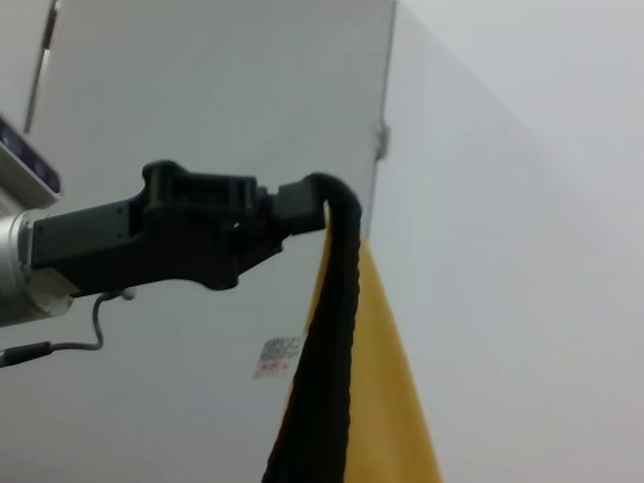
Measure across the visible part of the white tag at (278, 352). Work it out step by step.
Physical size ~ 4.1 cm
Endpoints: (278, 337), (280, 376)
Size in the image = sqrt((280 - 278)**2 + (376 - 337)**2) = 39 px
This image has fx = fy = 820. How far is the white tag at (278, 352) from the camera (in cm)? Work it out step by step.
Distance from the camera = focal length * physical size / size in the image = 820 * 4.1 / 39 = 86.2 cm
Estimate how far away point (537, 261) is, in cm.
74.2
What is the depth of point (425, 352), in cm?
84.2
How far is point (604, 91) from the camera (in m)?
0.72
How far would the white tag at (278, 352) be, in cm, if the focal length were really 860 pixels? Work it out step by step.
Distance from the camera = focal length * physical size / size in the image = 860 * 4.1 / 39 = 90.4 cm
